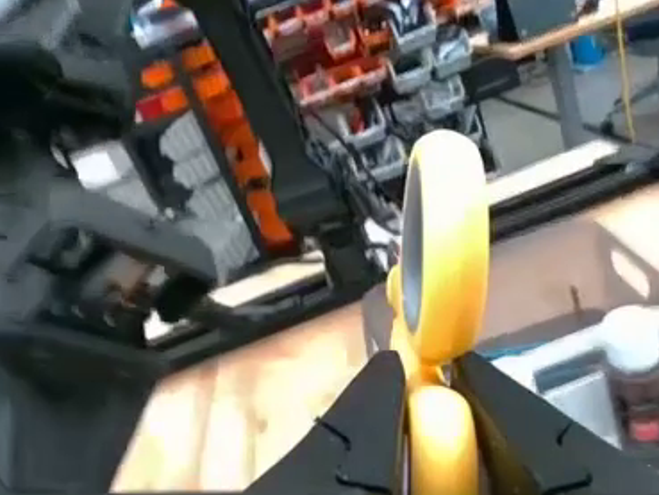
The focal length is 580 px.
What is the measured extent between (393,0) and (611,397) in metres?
2.002

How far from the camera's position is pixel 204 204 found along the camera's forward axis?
285.2 cm

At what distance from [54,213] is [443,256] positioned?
0.369ft

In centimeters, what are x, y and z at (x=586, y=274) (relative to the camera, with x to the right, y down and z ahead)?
(21.2, 2.2, 46.3)

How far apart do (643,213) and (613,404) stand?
344 mm

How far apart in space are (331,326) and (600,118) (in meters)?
2.914

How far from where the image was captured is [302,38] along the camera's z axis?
213.8 centimetres

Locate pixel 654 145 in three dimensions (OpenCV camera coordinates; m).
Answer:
(0.368, -0.115, 0.636)

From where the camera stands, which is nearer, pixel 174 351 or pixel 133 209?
pixel 133 209

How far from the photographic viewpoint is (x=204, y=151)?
8.950 feet

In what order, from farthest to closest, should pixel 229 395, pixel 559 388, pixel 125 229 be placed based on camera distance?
pixel 229 395 → pixel 559 388 → pixel 125 229

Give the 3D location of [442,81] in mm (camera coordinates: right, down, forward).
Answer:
(417, -610, 2141)

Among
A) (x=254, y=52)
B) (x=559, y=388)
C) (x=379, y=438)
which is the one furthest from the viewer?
(x=254, y=52)

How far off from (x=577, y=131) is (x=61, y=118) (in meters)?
2.749

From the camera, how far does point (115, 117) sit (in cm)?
28.4

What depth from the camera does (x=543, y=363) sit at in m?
0.326

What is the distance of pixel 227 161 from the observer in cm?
266.0

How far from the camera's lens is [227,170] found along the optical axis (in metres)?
2.684

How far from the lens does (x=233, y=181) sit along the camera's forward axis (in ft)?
8.850

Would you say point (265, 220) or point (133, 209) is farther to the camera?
point (265, 220)

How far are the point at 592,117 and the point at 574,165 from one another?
2.680 m

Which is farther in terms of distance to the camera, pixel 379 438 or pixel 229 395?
pixel 229 395

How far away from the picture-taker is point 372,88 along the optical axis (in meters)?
2.187
